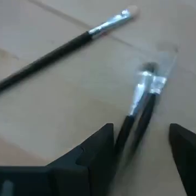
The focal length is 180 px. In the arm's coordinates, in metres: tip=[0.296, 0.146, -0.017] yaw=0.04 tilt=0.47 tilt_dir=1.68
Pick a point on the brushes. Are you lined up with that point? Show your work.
Brushes: at (147, 110)
Where the gripper would land: (142, 128)
Gap right in the image ≈ 0.003 m
Gap up in the image ≈ 0.011 m
Image right, in the arm's axes = (cos(yaw), sin(yaw)) = (cos(0.04), sin(0.04)) = (0.999, 0.040)
Image up, in the arm's axes = (-sin(yaw), cos(yaw)) = (-0.040, 0.999)
Move = gap right × image right + gap up × image up = 0.003 × (0.999, 0.040) + 0.011 × (-0.040, 0.999) = (0.003, 0.011) m
Goal = tip + move = (0.296, 0.146) + (0.003, 0.011) = (0.299, 0.157) m
Distance to move = √(0.003² + 0.011²) = 0.011 m
Lined up (within 0.02 m)? 0.011 < 0.02, so yes
